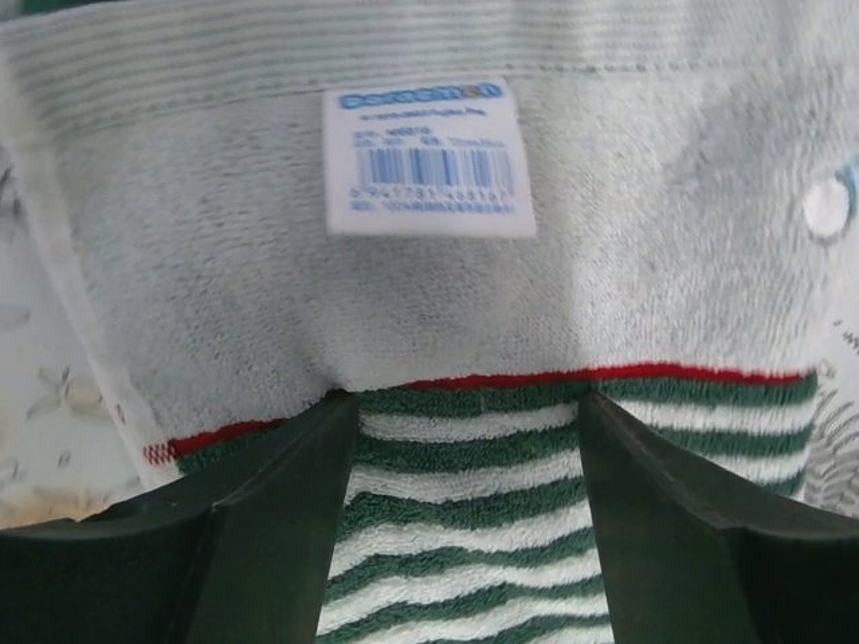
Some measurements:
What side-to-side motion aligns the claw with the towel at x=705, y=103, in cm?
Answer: 5.7 cm to the right
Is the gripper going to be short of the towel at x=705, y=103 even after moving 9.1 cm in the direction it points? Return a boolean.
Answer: false
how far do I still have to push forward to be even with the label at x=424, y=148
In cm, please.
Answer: 3.2 cm
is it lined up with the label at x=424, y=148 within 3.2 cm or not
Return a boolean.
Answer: false
